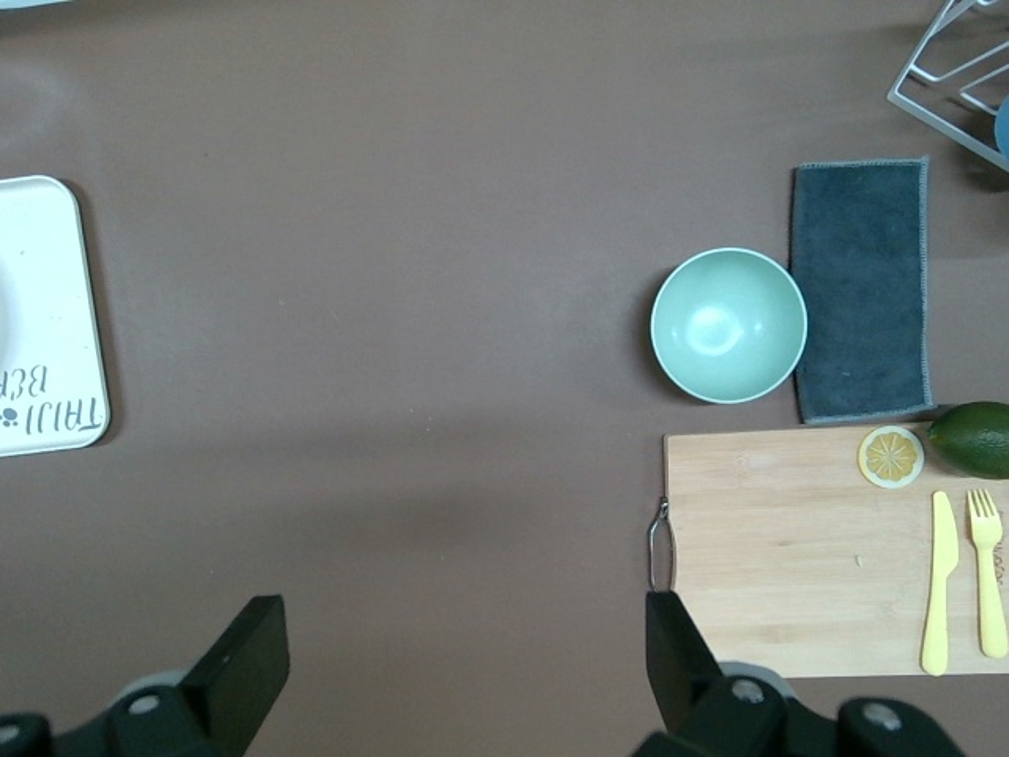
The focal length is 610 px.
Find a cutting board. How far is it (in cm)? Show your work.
Pixel: (807, 559)
Edges: (835, 427), (840, 675)
Apparent span = sqrt((840 - 835)^2 + (675 - 427)^2) = 248 px
Actual span: about 23.3 cm
Depth = focal length * actual span / apparent span = 610 * 23.3 / 248 = 57.3 cm
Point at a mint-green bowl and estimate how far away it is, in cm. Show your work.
Pixel: (730, 308)
Edges: (651, 325), (806, 325)
Apparent span = 806 - 651 = 155 px
Actual span: about 13.0 cm
Depth = focal length * actual span / apparent span = 610 * 13.0 / 155 = 51.2 cm
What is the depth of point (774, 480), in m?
0.56
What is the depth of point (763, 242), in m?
0.57
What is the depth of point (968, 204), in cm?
55.8
